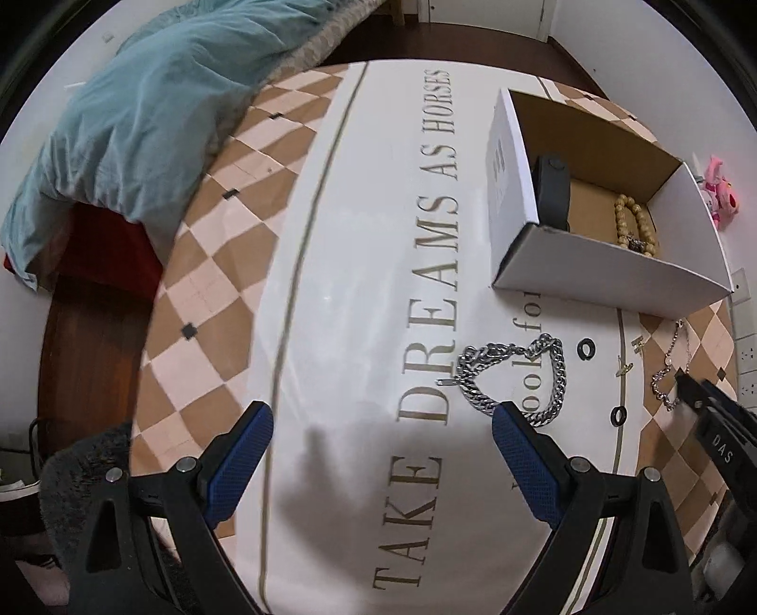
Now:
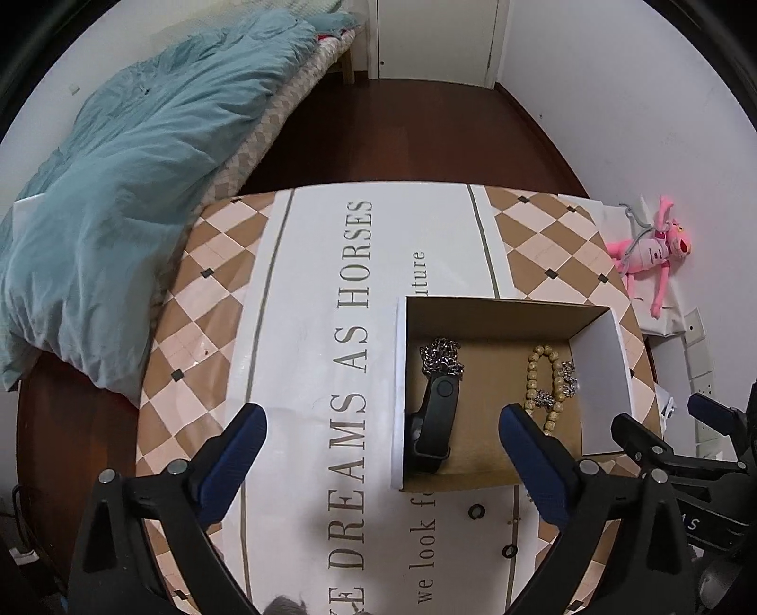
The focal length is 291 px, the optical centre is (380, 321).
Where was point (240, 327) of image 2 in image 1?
[312, 146]
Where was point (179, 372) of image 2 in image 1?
[232, 192]
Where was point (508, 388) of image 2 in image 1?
[601, 223]
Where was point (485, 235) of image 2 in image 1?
hidden
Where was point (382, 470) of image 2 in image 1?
[479, 277]
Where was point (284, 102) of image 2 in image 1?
[344, 18]
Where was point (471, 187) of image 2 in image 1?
[541, 79]
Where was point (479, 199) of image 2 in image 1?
[549, 87]
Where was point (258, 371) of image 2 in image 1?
[331, 178]
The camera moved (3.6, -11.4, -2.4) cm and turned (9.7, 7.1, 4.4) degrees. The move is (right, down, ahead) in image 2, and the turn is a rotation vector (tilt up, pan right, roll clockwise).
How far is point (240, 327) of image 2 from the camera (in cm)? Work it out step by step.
Match in image 1: (312, 146)
Lens distortion: too large to triangulate
Depth by eye: about 25.2 cm
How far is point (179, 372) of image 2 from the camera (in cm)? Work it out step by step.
Match in image 1: (232, 192)
Lens distortion: too large to triangulate
Depth by eye: about 23.1 cm
